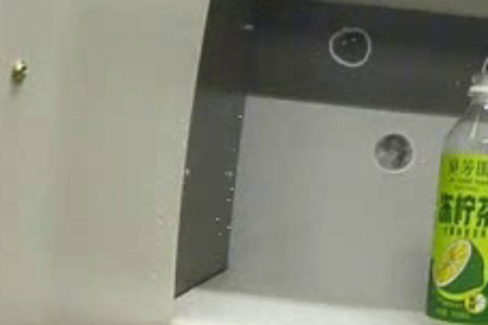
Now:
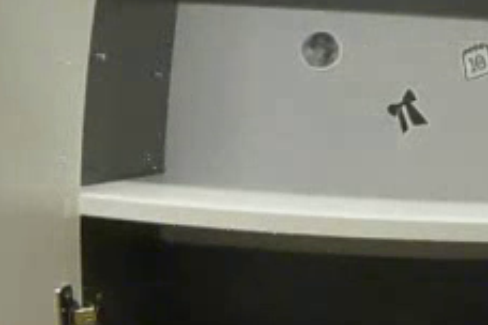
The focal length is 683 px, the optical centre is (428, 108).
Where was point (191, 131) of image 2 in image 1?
[257, 234]
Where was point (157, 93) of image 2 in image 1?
[224, 192]
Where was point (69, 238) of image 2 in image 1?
out of view
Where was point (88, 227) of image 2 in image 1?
out of view
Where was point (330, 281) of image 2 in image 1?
out of view
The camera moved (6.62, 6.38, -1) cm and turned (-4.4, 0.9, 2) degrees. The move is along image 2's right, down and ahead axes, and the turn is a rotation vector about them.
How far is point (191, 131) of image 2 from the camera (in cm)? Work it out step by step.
In image 1: (257, 234)
Lens distortion: too large to triangulate
Estimated depth ≈ 67.4 cm
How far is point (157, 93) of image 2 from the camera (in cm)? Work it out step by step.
In image 1: (224, 192)
Lens distortion: too large to triangulate
Estimated depth ≈ 62.5 cm
